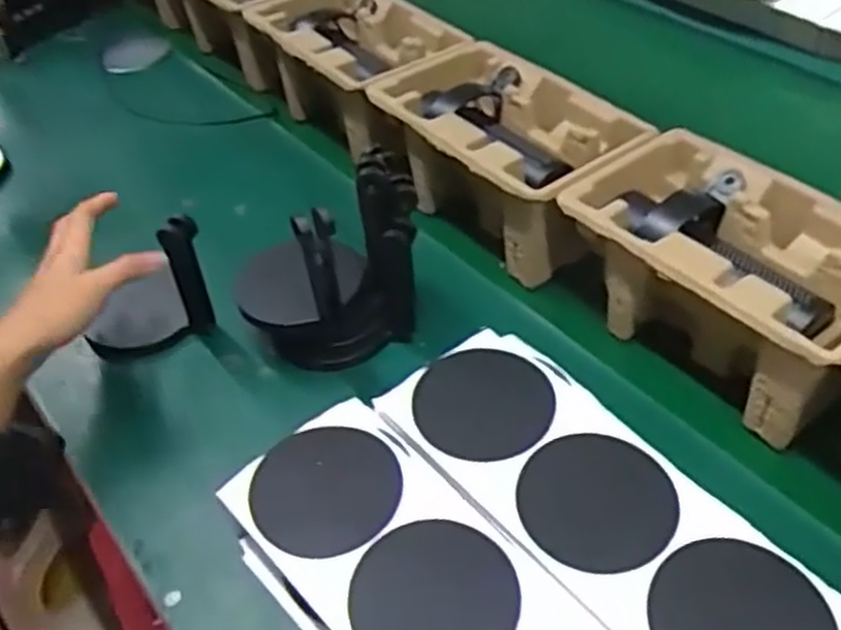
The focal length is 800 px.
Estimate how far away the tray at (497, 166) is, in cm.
72.8
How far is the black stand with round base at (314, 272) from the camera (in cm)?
60.0
